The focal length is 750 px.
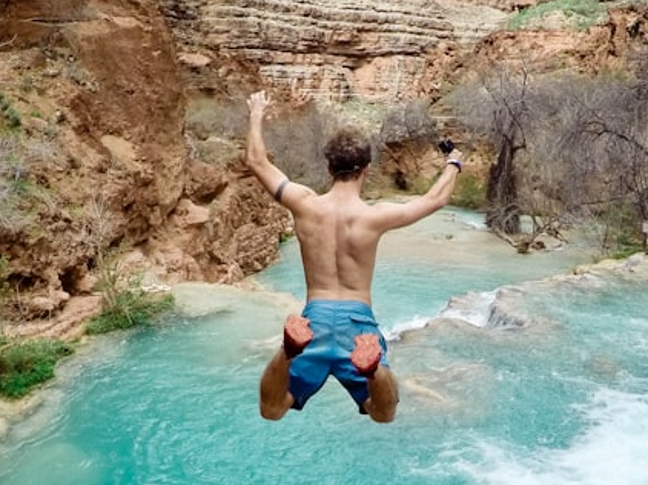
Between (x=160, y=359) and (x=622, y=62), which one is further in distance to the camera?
(x=622, y=62)

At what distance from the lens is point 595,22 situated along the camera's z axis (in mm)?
33664

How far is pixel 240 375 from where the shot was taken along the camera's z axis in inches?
404

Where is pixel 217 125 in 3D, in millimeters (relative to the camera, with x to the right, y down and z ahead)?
(-3026, -3228, 21908)

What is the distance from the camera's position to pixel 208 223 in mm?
16743

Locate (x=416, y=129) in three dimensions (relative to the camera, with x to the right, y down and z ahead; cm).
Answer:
(383, -449, 3157)

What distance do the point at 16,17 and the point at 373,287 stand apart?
8.60 meters

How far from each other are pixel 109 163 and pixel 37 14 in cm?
297

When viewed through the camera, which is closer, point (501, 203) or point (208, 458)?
point (208, 458)

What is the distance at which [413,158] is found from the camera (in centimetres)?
3158

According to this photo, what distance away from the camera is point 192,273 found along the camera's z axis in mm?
15719

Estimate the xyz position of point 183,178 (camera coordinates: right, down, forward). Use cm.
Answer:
(-303, -130, 1651)

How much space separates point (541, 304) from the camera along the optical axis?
43.6 ft

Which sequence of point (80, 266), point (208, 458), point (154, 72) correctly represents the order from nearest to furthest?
point (208, 458) → point (80, 266) → point (154, 72)

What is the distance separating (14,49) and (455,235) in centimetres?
1367

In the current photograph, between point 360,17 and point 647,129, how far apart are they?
930 inches

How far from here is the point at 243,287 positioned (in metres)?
15.1

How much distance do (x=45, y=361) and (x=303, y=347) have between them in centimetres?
751

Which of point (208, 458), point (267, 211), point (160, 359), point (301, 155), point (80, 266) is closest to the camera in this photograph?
point (208, 458)

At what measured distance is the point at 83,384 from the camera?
10.1m

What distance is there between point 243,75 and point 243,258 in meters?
9.65

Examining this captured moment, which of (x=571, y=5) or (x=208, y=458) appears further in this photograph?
(x=571, y=5)

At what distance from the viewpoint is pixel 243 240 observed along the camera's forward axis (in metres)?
18.3
